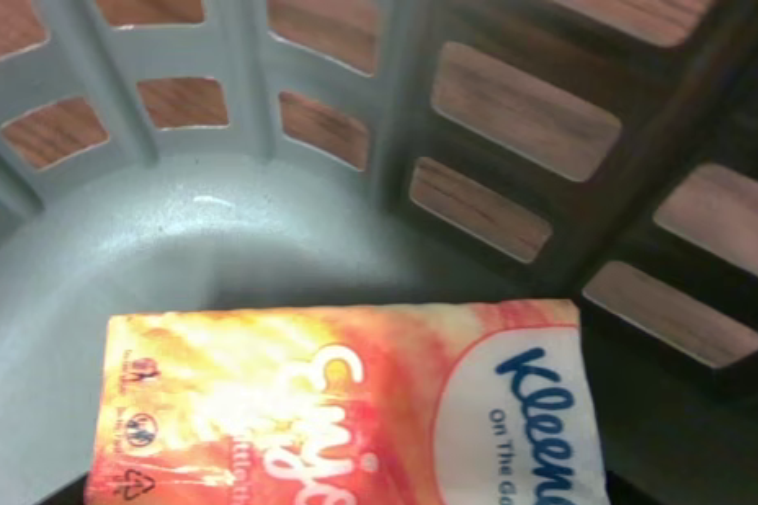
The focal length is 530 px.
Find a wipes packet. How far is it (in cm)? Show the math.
Pixel: (350, 446)
Opposite edges: (95, 443), (597, 443)
Span in pixels = 597 − 95 = 502 px
Real span ≈ 6.9 cm
Depth = focal length × real span ÷ span in pixels = 530 × 6.9 ÷ 502 = 7.3 cm
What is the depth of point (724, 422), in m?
0.097
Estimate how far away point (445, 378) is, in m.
0.077
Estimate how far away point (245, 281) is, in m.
0.109
